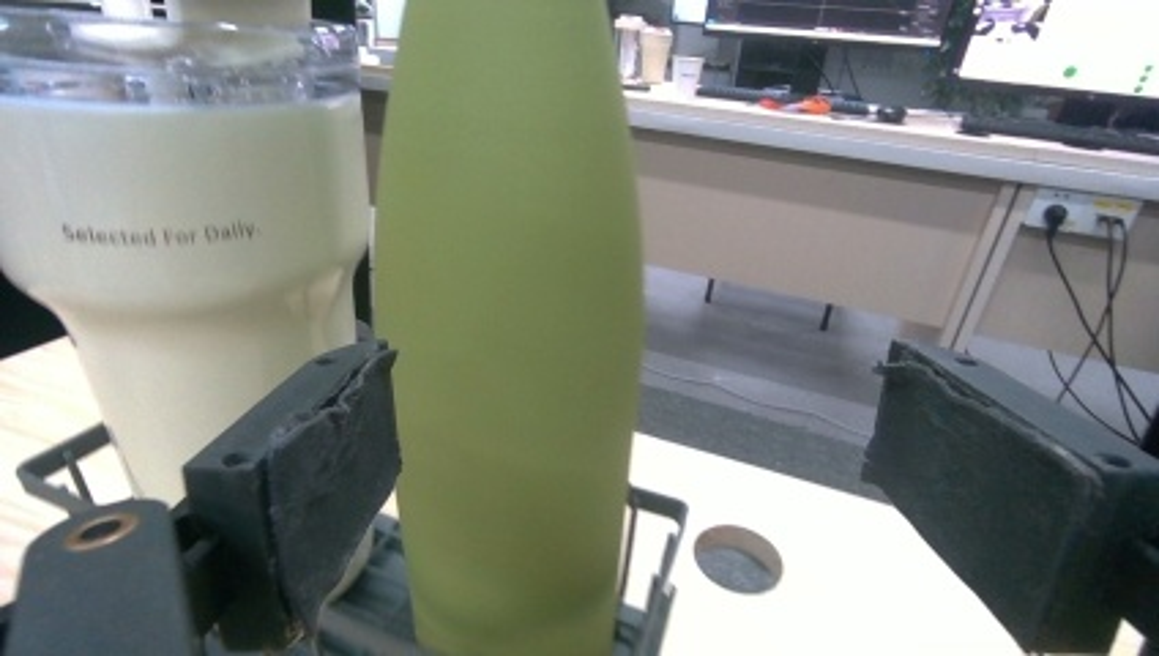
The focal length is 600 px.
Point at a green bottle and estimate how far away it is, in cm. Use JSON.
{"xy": [509, 307], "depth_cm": 12.6}
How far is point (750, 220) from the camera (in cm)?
144.0
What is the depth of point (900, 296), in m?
1.385
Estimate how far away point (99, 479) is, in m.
0.344
